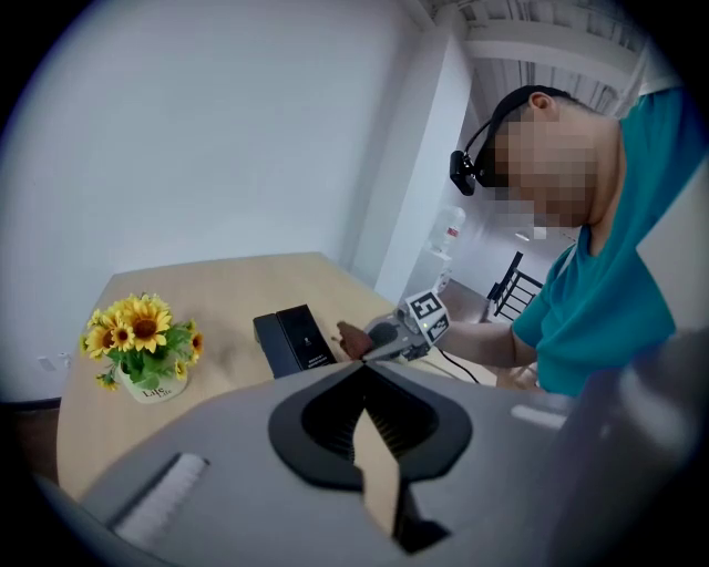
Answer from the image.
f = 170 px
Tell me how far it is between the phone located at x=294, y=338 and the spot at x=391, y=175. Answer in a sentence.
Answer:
The real-world distance between the phone located at x=294, y=338 and the spot at x=391, y=175 is approximately 100.5 cm.
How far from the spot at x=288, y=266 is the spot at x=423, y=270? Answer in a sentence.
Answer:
The distance of the spot at x=423, y=270 from the spot at x=288, y=266 is about 125.2 cm.
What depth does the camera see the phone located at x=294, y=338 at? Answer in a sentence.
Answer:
Judging by eye, the phone located at x=294, y=338 is 29.5 cm from the camera.
